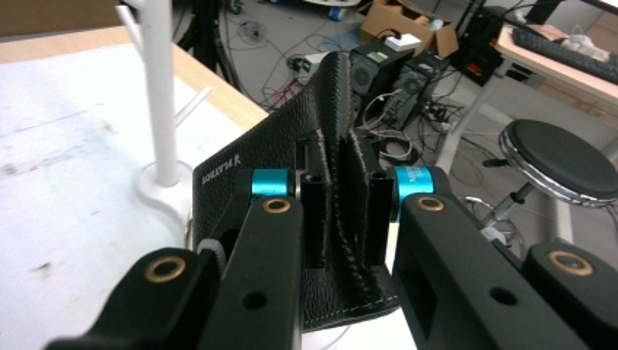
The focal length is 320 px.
Input: Report the depth value at point x=101, y=204.
A: 30 centimetres B: 16 centimetres C: 8 centimetres
Output: A
Input: Measure the straight-line distance from point x=299, y=31 to point x=101, y=204.
A: 122 centimetres B: 64 centimetres C: 235 centimetres D: 33 centimetres
Output: C
Input: Point x=474, y=28 — depth?
A: 161 centimetres B: 234 centimetres C: 76 centimetres D: 110 centimetres
Output: B
Input: Find the distance between point x=276, y=245 and the camera.
A: 13 centimetres B: 9 centimetres C: 6 centimetres D: 4 centimetres
Output: C
